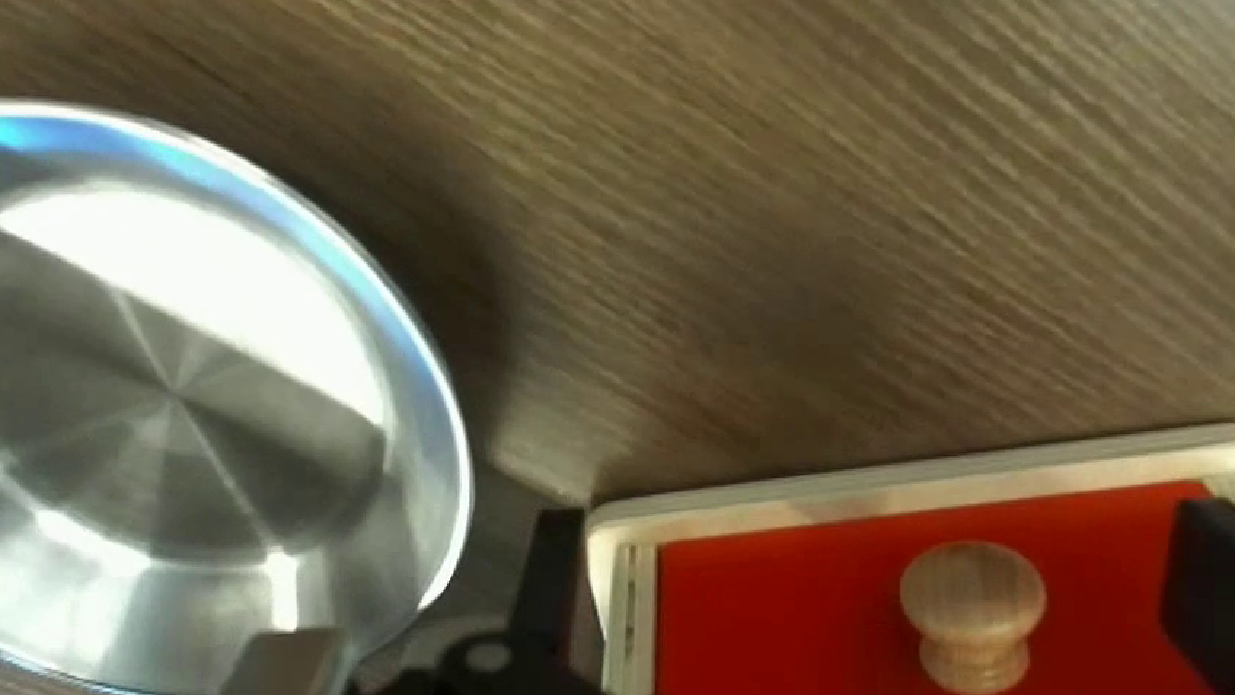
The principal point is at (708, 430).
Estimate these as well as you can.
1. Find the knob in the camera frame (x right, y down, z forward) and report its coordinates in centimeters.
(4.7, 3.2, 18.7)
